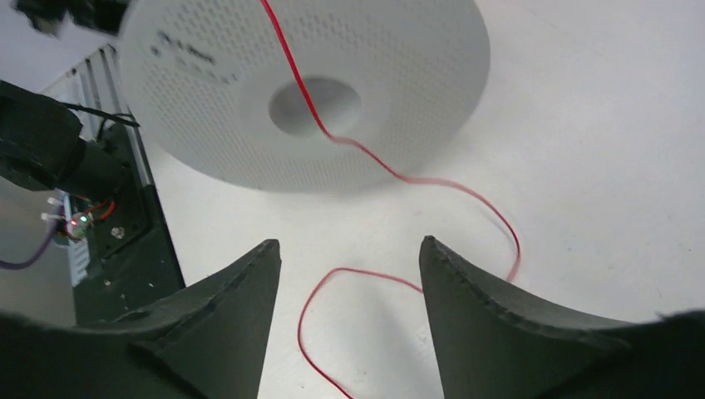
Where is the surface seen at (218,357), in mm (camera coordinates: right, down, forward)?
(-30, 36, 80)

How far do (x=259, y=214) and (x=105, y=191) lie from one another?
0.212 m

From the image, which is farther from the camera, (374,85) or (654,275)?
(654,275)

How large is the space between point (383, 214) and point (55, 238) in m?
0.425

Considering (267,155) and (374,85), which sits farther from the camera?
(267,155)

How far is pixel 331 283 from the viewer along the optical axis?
0.309m

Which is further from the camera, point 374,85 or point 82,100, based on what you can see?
point 82,100

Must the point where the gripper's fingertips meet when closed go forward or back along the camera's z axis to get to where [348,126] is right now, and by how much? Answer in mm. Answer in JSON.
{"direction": "forward", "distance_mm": 68}

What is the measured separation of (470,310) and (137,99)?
18.1 centimetres

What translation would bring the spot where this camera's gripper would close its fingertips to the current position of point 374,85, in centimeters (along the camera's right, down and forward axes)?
(1.5, -7.8, 3.9)

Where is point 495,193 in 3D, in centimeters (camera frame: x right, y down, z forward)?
(12.2, -0.4, 29.4)

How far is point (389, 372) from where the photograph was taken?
10.42 inches

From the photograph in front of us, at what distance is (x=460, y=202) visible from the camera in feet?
0.987

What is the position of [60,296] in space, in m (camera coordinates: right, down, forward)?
(-0.334, 0.114, 0.408)

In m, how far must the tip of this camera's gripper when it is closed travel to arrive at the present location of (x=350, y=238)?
0.172

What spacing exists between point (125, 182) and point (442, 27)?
16.73 inches

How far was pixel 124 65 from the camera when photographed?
0.161 meters

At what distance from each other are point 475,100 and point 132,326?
0.207 meters

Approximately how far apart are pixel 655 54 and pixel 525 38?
0.350 feet

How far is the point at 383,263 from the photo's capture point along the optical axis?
30.1cm

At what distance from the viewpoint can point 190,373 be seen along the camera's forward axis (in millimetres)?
67

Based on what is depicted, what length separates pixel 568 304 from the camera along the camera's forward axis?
24.6 centimetres

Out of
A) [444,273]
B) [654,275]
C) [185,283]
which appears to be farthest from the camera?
[185,283]

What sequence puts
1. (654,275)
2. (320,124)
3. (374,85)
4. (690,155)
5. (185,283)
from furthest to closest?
(185,283)
(690,155)
(654,275)
(320,124)
(374,85)

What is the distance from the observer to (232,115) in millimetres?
194

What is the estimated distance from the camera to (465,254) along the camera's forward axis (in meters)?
0.282

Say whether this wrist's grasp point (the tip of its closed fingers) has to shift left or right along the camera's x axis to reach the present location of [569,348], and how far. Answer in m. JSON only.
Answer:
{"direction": "right", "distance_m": 0.031}
